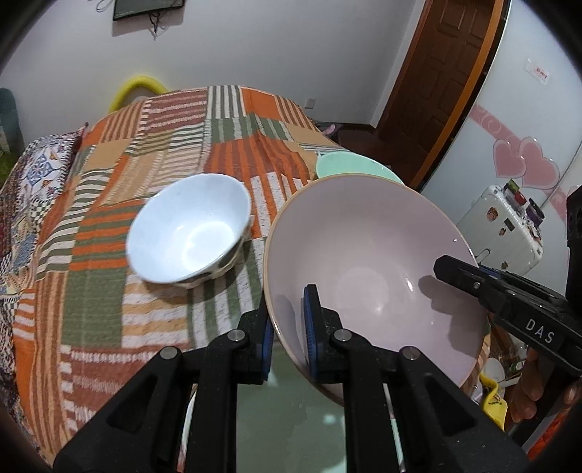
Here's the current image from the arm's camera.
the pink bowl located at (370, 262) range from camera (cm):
16.7
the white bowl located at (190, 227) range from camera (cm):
25.4
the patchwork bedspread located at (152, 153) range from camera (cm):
39.6
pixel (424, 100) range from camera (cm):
143.6
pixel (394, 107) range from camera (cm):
174.2
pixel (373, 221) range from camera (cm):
16.6
